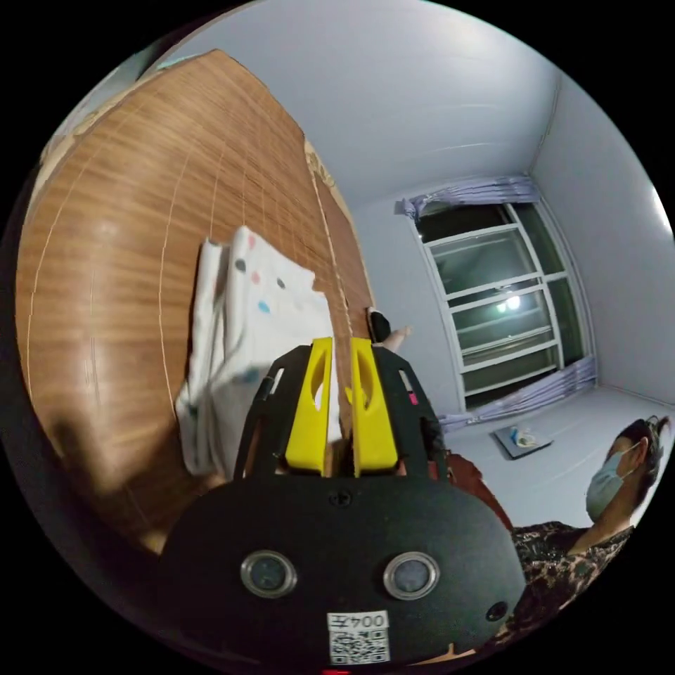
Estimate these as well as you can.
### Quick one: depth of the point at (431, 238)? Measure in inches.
107.8

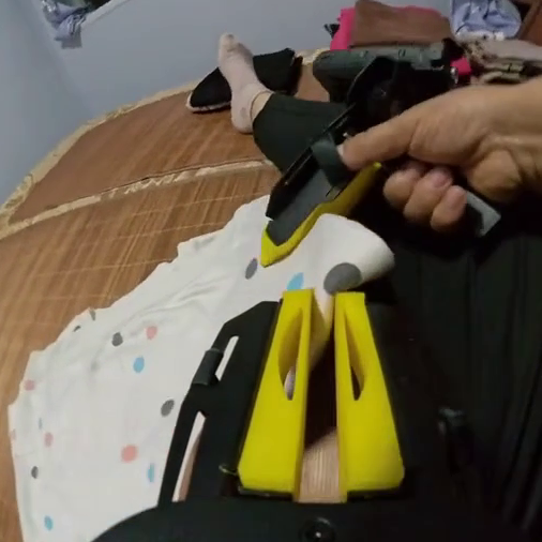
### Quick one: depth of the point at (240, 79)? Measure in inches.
33.2

